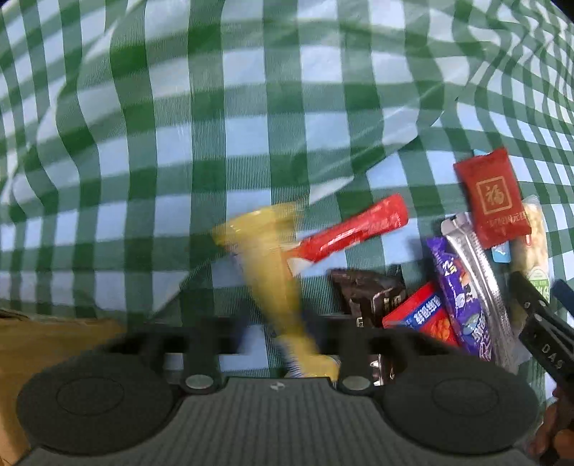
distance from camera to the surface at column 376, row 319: 15.0cm
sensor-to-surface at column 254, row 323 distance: 16.4cm
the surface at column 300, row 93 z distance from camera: 17.5cm
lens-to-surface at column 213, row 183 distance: 18.4cm
